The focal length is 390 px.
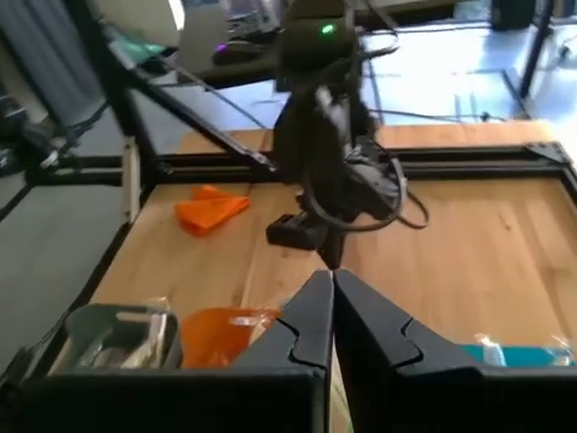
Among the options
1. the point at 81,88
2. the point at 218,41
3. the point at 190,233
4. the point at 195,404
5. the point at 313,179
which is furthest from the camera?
the point at 81,88

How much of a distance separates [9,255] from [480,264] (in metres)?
2.094

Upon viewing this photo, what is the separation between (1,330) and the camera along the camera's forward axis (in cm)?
156.6

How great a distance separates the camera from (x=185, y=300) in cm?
55.2

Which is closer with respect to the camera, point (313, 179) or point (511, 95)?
point (313, 179)

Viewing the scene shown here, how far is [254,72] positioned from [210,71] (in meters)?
0.108

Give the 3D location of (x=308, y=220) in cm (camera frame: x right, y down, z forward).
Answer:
(2.0, 0.4, 38.1)

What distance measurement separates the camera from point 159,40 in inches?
136.07

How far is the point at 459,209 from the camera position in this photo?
618 millimetres

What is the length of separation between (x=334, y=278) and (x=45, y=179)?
0.875m

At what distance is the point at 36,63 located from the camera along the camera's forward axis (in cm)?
248.8

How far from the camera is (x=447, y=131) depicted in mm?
773

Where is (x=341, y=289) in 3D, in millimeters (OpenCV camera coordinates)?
(12, 17, 90)

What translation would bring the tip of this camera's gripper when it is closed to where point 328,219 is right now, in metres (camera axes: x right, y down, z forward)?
(0.026, -0.015, 0.277)

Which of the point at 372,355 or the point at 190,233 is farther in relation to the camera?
the point at 190,233

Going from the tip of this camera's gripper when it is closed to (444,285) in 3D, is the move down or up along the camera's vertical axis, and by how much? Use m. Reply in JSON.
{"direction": "down", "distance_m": 0.075}

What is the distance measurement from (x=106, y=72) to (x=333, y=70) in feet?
1.371

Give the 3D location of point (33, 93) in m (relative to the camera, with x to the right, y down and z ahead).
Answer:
(-1.666, -0.804, 2.570)

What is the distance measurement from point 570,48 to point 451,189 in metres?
3.109

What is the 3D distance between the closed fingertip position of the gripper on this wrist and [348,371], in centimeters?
2.8

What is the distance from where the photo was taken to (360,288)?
0.294ft

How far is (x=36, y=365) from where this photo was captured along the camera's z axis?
0.494m

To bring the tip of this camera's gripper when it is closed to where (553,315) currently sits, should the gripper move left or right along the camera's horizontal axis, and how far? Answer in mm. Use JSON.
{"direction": "right", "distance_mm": 311}

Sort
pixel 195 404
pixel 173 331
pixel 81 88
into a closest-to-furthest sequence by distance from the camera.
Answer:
pixel 195 404 < pixel 173 331 < pixel 81 88

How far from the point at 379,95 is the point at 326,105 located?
8.185 ft

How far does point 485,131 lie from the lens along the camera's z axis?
755 millimetres

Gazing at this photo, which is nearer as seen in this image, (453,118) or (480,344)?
(480,344)
